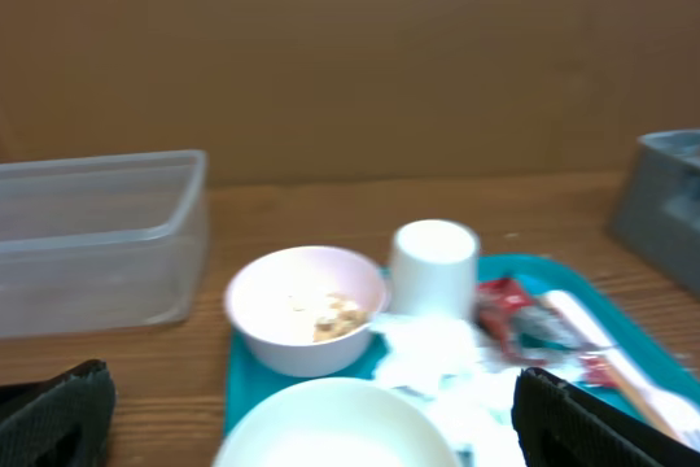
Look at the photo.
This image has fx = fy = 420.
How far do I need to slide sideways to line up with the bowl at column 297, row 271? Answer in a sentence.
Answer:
The left/right displacement of the bowl at column 297, row 271 relative to the tool tip is 15 millimetres left.
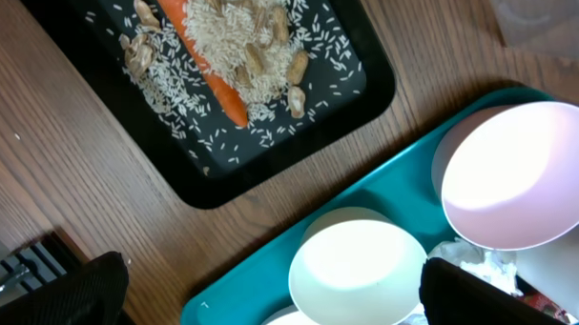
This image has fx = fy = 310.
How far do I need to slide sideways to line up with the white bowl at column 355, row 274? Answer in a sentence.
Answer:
The left/right displacement of the white bowl at column 355, row 274 relative to the tool tip is 80 millimetres right.
